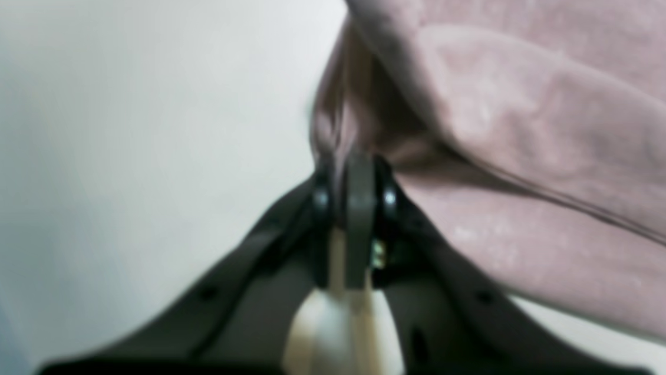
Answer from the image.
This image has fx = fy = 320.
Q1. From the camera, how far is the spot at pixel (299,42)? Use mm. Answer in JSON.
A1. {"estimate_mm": 132}

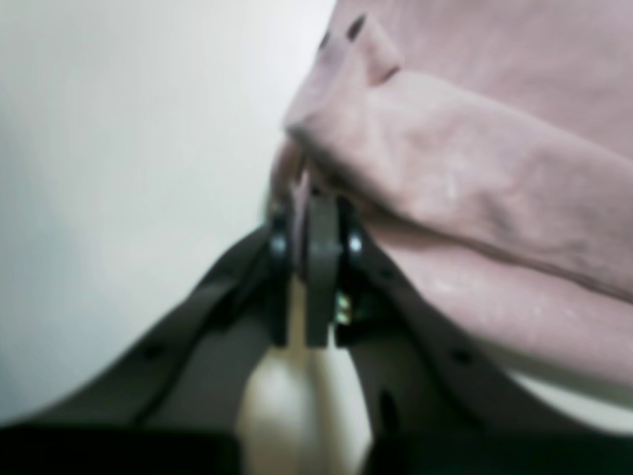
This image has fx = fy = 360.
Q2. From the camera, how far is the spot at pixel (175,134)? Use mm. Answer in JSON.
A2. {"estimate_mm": 151}

